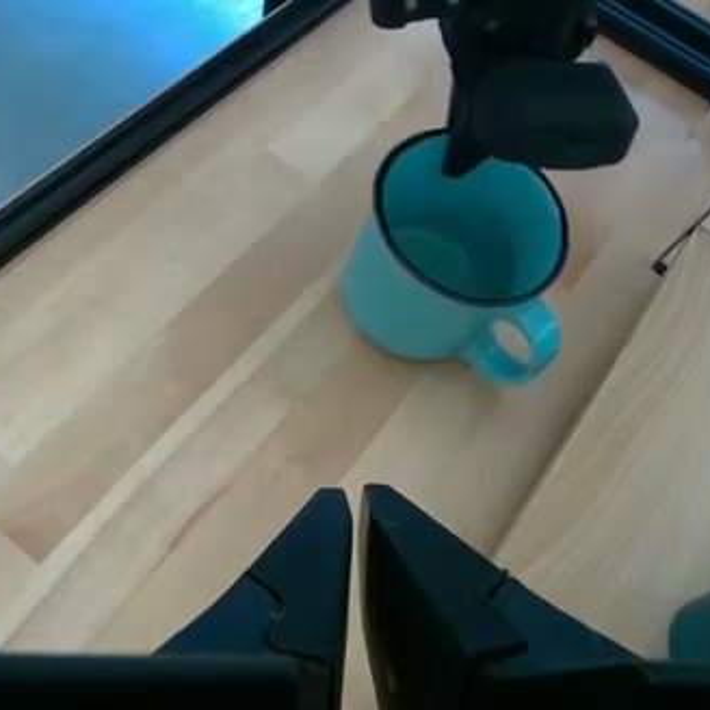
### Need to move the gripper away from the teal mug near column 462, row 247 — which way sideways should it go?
left

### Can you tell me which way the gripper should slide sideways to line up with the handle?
right

